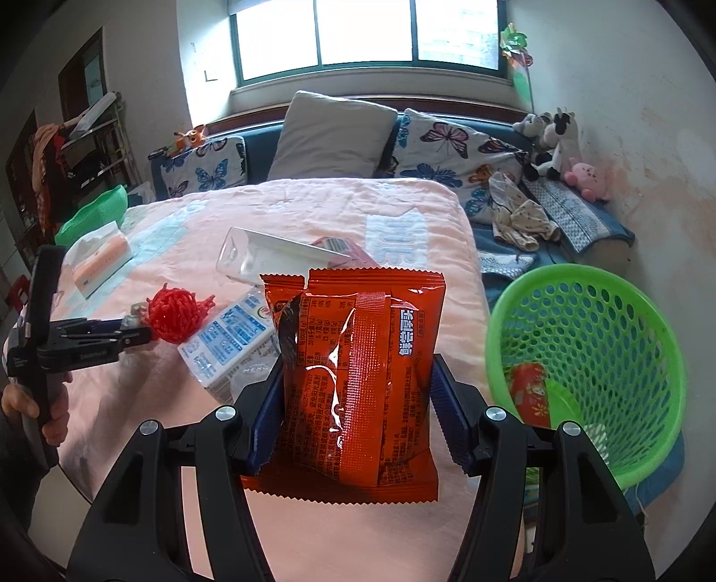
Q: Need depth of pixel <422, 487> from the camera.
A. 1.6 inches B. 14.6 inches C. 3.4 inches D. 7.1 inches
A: C
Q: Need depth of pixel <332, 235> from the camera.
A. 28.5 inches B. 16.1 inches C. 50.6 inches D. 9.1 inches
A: B
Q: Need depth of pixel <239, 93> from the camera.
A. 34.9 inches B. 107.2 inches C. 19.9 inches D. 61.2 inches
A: D
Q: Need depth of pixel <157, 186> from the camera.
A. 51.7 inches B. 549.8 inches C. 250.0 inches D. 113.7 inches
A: A
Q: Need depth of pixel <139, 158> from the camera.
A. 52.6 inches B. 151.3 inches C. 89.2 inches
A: A
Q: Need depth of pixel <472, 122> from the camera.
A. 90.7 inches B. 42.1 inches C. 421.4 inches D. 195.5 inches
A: B
